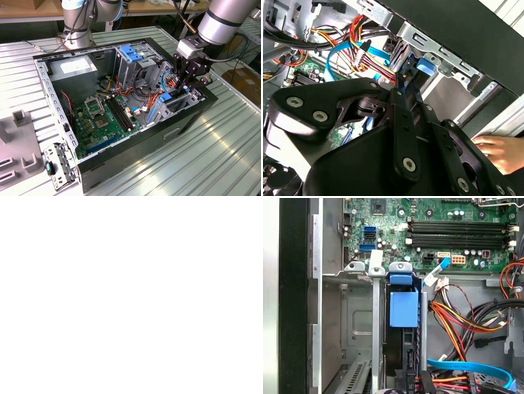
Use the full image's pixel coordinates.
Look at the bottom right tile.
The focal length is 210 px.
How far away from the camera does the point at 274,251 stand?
12.48 inches

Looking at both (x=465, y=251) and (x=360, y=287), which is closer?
(x=465, y=251)

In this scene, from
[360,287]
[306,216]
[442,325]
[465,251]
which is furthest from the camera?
[360,287]

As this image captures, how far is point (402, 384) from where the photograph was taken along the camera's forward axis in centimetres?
12.9

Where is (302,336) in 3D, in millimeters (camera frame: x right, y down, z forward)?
(-61, 27, 144)

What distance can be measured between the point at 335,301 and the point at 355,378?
10.0cm

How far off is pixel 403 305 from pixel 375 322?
0.083 feet

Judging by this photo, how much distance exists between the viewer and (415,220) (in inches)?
11.39

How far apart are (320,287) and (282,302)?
2.6 cm

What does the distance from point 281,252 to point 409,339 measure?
0.110 meters

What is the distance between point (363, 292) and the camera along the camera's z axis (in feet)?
1.026

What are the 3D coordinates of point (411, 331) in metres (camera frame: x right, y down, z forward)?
(0.014, 0.027, 0.163)

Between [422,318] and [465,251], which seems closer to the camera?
[422,318]

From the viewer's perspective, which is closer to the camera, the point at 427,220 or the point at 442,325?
the point at 442,325

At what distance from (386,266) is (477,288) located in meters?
0.137

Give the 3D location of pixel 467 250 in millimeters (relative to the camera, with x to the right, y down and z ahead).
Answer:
(102, -63, 290)

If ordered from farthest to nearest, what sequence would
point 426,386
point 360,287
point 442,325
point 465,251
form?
point 360,287
point 465,251
point 442,325
point 426,386

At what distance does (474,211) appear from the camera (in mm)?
296

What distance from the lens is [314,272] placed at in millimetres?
149

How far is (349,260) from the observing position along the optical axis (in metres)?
0.293

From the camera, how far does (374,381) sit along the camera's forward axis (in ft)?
0.535

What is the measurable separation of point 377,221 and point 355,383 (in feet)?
0.693

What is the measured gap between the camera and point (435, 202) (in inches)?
11.67
